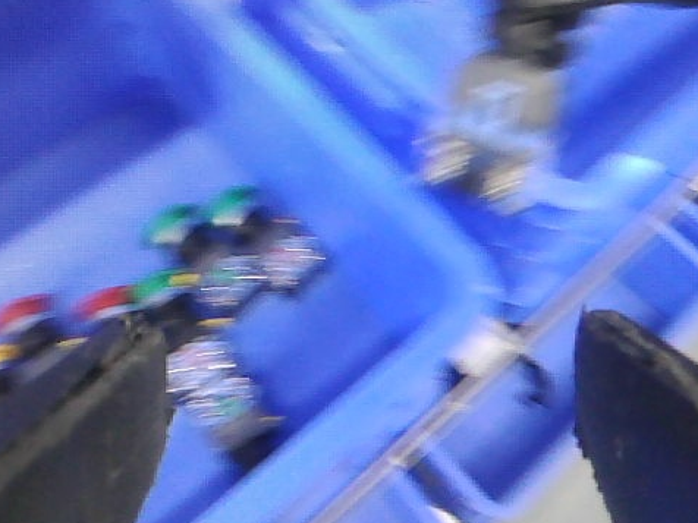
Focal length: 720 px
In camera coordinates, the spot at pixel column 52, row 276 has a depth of 47.9 cm.
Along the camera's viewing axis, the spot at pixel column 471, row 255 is 31.0 cm out.
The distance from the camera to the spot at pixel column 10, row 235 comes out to 49.0 cm.
